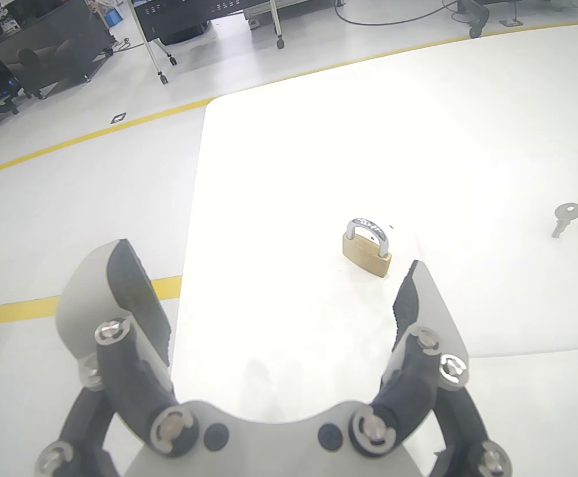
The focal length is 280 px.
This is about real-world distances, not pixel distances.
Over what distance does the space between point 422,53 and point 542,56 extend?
0.175 m

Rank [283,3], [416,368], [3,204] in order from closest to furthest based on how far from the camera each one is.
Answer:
[416,368] < [3,204] < [283,3]

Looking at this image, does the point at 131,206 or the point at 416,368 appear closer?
the point at 416,368

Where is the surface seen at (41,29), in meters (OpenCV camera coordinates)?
(-2.350, -1.997, 2.353)

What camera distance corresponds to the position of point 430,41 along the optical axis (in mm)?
1855

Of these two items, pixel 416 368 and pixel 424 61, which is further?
pixel 424 61

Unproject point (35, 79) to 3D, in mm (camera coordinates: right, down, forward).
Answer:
(-2692, -1699, 2666)

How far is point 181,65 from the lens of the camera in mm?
2410

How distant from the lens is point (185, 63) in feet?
7.956

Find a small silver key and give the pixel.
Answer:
[565,218]

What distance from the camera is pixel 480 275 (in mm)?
231

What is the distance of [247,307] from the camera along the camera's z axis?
9.94 inches

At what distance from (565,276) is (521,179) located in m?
0.110

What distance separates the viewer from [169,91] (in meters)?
2.130

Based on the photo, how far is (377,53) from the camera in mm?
1870

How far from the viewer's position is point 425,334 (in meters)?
0.084

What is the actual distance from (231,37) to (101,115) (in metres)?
1.404

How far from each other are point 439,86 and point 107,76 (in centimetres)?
341.1

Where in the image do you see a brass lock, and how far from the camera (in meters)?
(365,247), 0.234 meters
